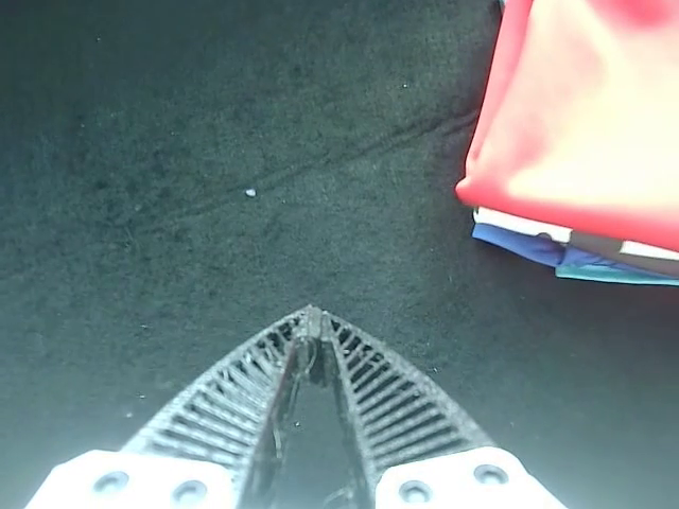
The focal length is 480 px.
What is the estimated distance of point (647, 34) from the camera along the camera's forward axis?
0.637ft

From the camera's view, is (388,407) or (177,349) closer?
(388,407)

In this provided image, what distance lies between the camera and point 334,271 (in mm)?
280

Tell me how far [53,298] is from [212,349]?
0.127 metres

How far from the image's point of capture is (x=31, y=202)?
0.349m

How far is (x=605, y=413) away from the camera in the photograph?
0.237 metres

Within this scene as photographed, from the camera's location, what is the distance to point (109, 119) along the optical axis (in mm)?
339

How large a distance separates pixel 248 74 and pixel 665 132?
0.775 ft

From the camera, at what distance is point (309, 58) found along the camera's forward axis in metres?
0.308

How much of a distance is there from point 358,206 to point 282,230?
4.8cm

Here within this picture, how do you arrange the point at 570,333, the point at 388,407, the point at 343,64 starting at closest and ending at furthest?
the point at 388,407 < the point at 570,333 < the point at 343,64

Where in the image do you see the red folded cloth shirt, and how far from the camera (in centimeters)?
(584, 118), 19.5 centimeters

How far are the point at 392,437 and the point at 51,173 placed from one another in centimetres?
34.9

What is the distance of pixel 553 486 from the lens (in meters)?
0.234

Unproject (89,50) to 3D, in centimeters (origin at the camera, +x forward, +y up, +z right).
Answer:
(35.4, 14.5, -17.9)

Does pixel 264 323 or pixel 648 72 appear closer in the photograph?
pixel 648 72

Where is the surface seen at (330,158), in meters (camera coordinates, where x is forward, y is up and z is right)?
(0.293, 0.054, -0.002)

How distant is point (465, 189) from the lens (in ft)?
0.676
